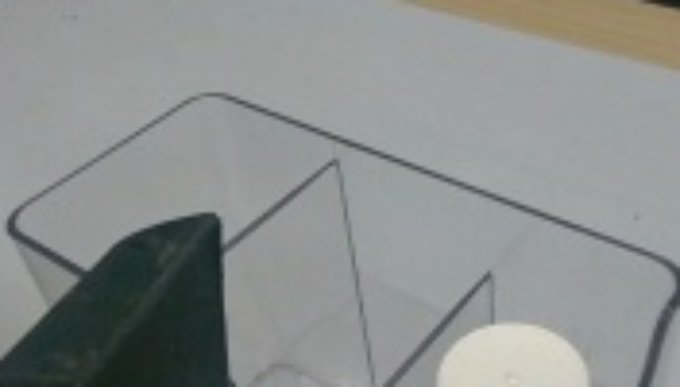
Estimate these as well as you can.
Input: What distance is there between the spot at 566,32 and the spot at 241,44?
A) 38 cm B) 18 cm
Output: B
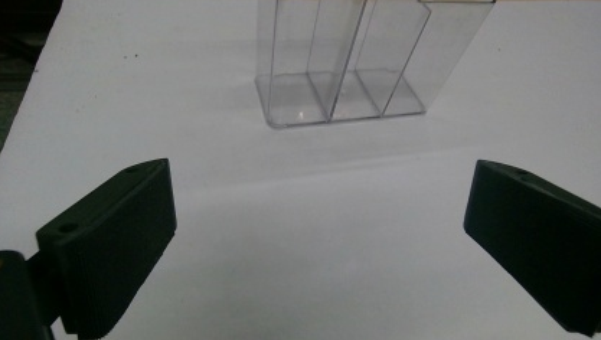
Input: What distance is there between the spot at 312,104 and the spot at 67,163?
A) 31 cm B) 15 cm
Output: B
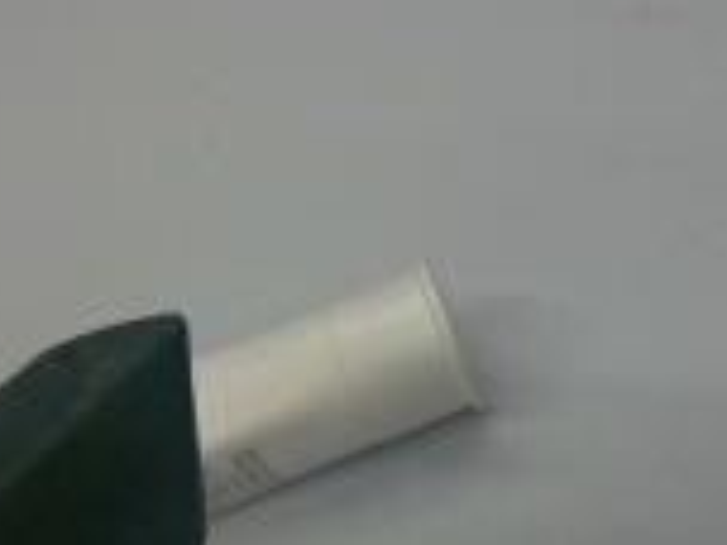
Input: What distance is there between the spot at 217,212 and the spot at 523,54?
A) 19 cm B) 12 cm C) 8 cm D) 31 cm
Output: C
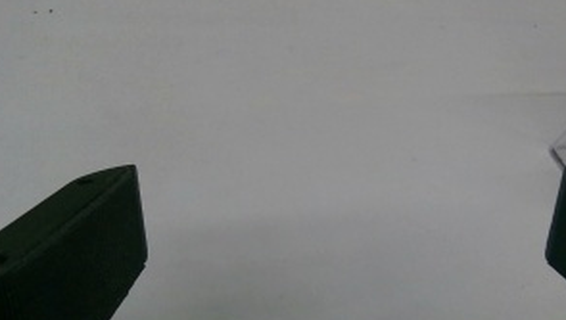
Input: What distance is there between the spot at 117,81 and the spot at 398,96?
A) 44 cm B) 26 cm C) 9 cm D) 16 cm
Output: D
